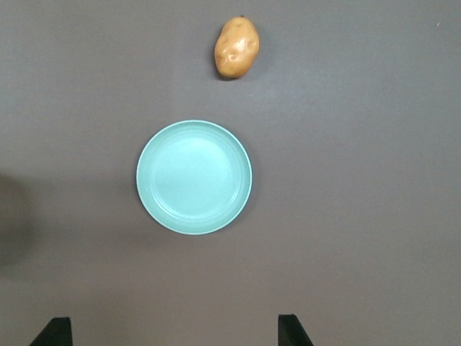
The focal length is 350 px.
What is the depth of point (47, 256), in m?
0.655
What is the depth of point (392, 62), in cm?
58.3
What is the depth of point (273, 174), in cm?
61.9
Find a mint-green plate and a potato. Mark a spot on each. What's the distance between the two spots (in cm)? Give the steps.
Mint-green plate: at (194, 177), depth ≈ 61.3 cm
Potato: at (236, 47), depth ≈ 53.4 cm
Gap across the image ≈ 20.7 cm
Depth gap = 61.3 − 53.4 = 7.9 cm
Straight-line distance = √(gap across the image² + depth gap²) = √(20.7² + 7.9²) = 22.2 cm
